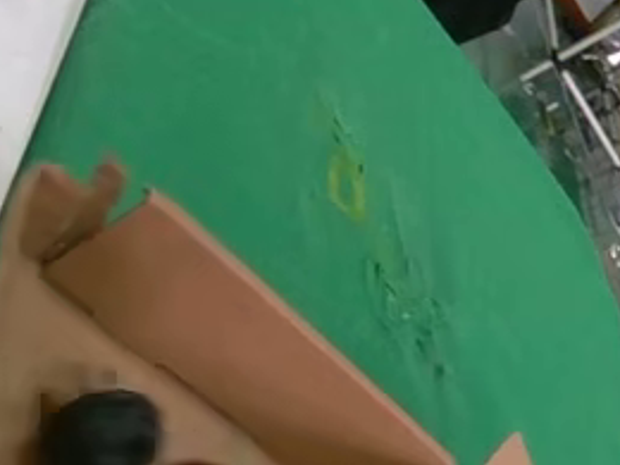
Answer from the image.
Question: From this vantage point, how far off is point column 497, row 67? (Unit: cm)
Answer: 413.4

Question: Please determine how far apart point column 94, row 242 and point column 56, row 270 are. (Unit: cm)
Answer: 1.8

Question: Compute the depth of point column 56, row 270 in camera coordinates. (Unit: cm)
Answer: 29.2

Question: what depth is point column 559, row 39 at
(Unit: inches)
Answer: 193.7

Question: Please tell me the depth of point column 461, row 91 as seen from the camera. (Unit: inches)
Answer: 29.7

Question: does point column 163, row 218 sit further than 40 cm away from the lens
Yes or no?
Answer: No.

